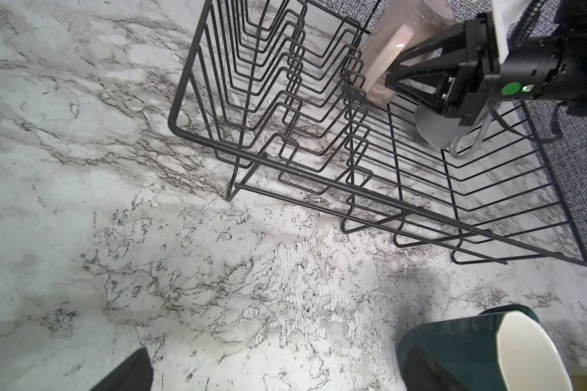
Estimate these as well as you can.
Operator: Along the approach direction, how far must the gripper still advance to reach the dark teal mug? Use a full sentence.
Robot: To be level with the dark teal mug, the gripper must still advance 68 millimeters.
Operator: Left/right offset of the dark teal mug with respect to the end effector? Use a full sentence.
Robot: Measured left/right from the fingertips, the dark teal mug sits 168 millimeters right.
